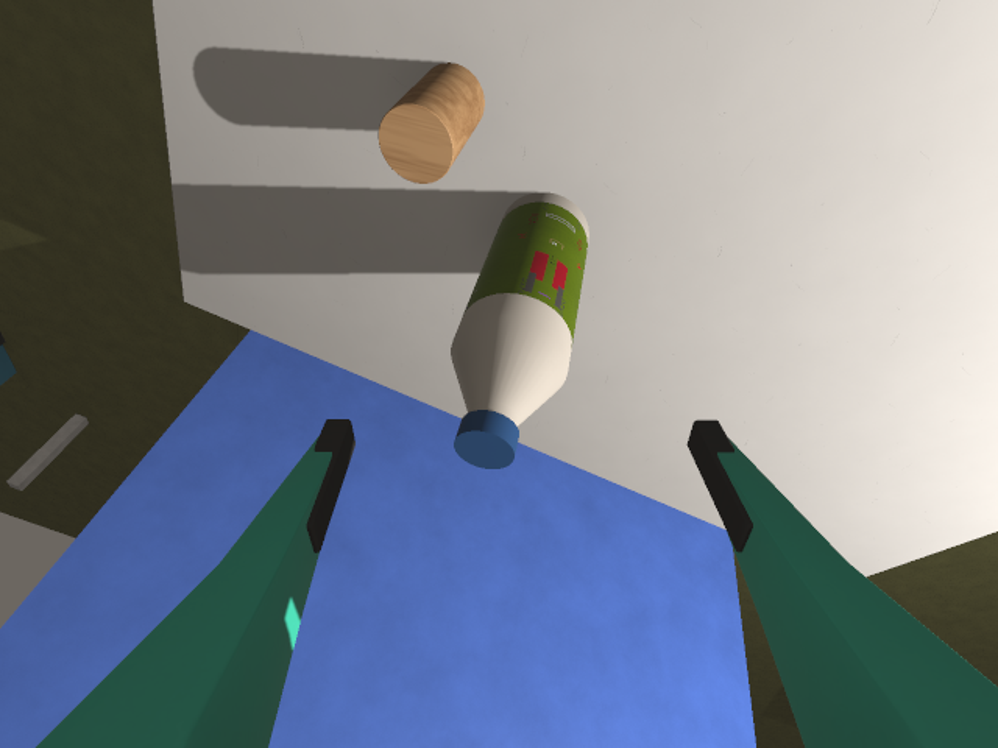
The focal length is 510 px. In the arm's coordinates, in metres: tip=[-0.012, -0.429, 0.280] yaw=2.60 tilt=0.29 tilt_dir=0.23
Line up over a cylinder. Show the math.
Cylinder: at (432, 123)
Going straight down, the gripper lands at: (597, 92)
Gap right in the picture ≈ -0.080 m
Gap up in the picture ≈ 0.002 m
Picture right, in the arm's axes = (cos(yaw), sin(yaw)) = (cos(2.60), sin(2.60)) = (-0.857, 0.516)
Picture up, in the arm's axes = (-sin(yaw), cos(yaw)) = (-0.516, -0.857)
Move = gap right × picture right + gap up × picture up = -0.080 × (-0.857, 0.516) + 0.002 × (-0.516, -0.857) = (0.068, -0.043) m
Goal = tip + move = (-0.012, -0.429) + (0.068, -0.043) = (0.056, -0.472) m
Length of the move = √(0.068² + (-0.043)²) = 0.080 m
Already lined up (within 0.02 m)? 0.080 ≥ 0.02, so no
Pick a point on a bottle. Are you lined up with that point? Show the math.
Bottle: at (518, 324)
Going straight down, the gripper lands at: (597, 92)
Gap right in the picture ≈ -0.020 m
Gap up in the picture ≈ -0.068 m
Picture right, in the arm's axes = (cos(yaw), sin(yaw)) = (cos(2.60), sin(2.60)) = (-0.857, 0.516)
Picture up, in the arm's axes = (-sin(yaw), cos(yaw)) = (-0.516, -0.857)
Move = gap right × picture right + gap up × picture up = -0.020 × (-0.857, 0.516) + (-0.068) × (-0.516, -0.857) = (0.052, 0.048) m
Goal = tip + move = (-0.012, -0.429) + (0.052, 0.048) = (0.040, -0.381) m
Length of the move = √(0.052² + 0.048²) = 0.071 m
Lined up (within 0.02 m)? 0.071 ≥ 0.02, so no
